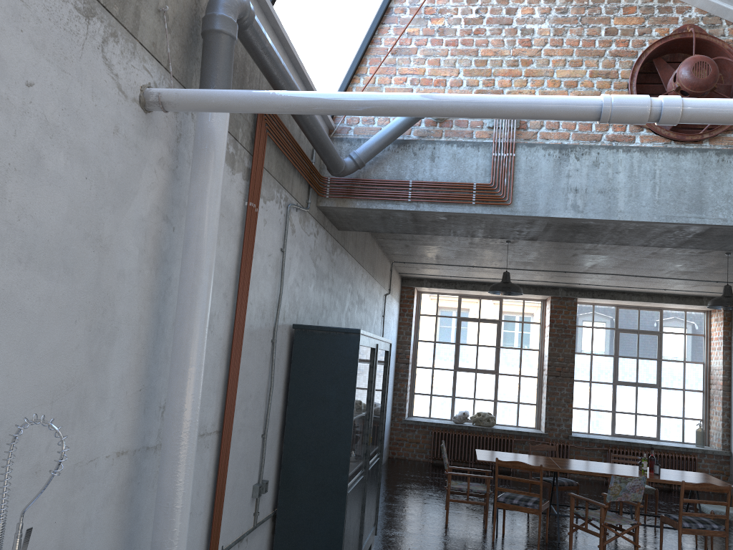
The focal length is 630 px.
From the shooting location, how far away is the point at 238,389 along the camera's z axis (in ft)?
13.5

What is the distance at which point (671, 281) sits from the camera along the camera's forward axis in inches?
454

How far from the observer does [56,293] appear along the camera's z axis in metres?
2.23

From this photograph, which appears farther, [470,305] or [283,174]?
[470,305]

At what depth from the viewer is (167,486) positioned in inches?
106

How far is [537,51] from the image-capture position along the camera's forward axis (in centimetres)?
589

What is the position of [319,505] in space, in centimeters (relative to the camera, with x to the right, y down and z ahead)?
(-37, 181, 498)

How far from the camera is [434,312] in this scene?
14694mm

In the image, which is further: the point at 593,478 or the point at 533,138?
the point at 593,478

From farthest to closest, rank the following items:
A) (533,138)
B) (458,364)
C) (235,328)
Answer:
1. (458,364)
2. (533,138)
3. (235,328)

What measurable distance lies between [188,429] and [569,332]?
466 inches

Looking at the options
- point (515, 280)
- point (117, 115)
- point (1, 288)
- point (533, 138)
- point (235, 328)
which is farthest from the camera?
point (515, 280)

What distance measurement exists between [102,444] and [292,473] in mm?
2659

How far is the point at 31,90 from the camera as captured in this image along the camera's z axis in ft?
6.71

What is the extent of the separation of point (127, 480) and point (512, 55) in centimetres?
493

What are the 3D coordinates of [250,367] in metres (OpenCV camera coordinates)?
(-0.79, 0.63, 4.35)

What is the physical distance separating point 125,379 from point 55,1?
1.50 m

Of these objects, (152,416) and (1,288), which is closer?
(1,288)

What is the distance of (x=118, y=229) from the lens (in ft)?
8.54

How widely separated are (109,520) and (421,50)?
4.92 meters

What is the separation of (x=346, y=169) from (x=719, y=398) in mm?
10986

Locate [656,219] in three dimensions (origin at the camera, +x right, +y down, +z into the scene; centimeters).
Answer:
(248, -47, 542)

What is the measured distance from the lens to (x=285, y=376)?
17.2 ft
